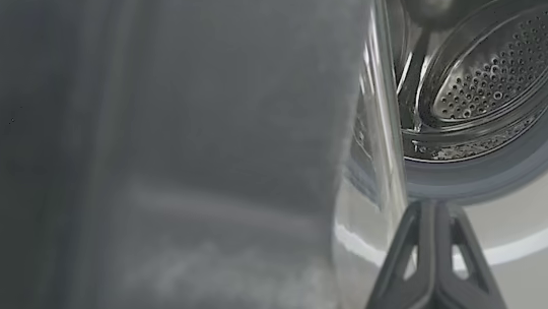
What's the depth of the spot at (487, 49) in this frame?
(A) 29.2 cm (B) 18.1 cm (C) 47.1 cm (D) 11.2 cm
(C)

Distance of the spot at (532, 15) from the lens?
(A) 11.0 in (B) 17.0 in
(B)

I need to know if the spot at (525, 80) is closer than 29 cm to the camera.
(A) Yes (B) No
(B)

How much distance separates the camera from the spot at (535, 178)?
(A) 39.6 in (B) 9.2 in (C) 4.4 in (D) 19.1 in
(D)

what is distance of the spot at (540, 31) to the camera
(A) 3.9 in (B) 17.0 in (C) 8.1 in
(B)

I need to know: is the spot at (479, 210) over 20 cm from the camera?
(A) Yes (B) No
(A)

